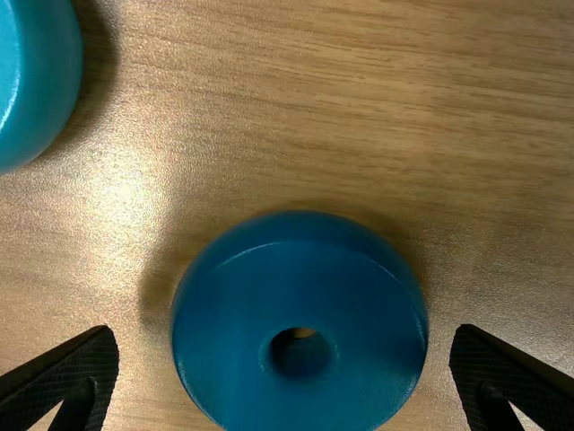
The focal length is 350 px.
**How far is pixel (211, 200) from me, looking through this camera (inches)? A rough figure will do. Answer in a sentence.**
Pixel (211, 200) lies at roughly 4 in from the camera.

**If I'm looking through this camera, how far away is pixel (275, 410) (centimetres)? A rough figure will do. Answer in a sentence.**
Pixel (275, 410) is at a depth of 9 cm.

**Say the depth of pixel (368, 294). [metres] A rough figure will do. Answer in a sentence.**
Along the camera's viewing axis, pixel (368, 294) is 0.08 m out.

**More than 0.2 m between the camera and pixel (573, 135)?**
no

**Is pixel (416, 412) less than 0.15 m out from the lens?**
yes

